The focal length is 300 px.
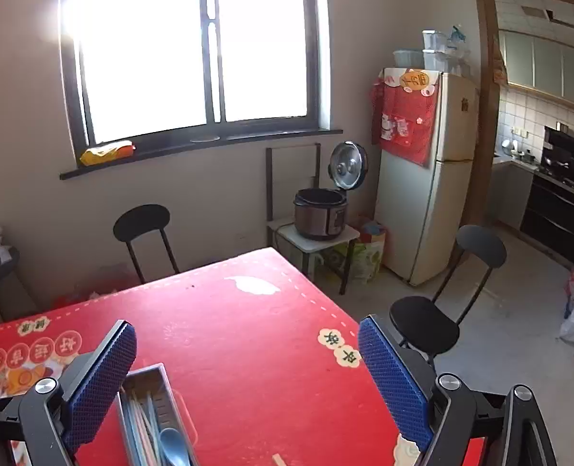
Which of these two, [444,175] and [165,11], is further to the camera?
[444,175]

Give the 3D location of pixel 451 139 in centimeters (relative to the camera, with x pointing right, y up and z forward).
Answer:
(95.6, 53.3, 145.3)

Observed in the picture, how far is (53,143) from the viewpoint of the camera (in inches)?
36.80

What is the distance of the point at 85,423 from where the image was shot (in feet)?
0.191

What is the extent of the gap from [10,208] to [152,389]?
1.162 meters

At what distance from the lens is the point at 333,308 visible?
2.134 feet

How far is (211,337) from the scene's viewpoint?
0.559 metres

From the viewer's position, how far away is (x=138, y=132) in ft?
4.144

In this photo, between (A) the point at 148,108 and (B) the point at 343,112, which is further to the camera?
(B) the point at 343,112

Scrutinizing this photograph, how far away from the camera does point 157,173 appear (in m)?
1.262

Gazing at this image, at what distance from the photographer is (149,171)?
123.6 centimetres

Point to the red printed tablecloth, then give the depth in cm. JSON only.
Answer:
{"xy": [249, 358], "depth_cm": 52.0}

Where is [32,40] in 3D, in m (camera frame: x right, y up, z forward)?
(-1.014, 0.851, 0.687)

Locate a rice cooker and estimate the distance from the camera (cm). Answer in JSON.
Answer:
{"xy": [319, 214], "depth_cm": 145.4}

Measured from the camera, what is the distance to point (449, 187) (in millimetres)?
1614

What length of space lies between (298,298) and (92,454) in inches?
21.33

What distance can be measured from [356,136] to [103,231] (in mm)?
1620

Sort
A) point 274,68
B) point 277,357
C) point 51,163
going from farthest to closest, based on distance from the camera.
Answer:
point 274,68 → point 51,163 → point 277,357

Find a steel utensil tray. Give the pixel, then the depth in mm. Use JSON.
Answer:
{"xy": [147, 377], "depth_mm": 428}

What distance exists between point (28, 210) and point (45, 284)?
0.395 meters
